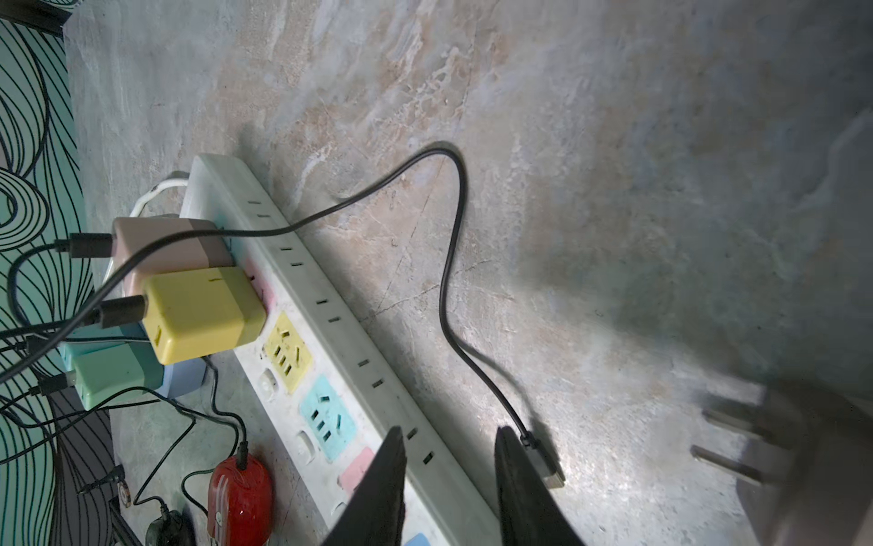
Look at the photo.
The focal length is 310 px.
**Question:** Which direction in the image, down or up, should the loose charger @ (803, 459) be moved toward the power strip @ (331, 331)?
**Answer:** Up.

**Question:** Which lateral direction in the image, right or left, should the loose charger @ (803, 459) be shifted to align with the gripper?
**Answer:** Left.

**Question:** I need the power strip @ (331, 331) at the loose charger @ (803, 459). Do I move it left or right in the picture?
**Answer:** Right.

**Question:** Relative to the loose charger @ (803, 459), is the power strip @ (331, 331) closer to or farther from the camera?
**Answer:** Farther.

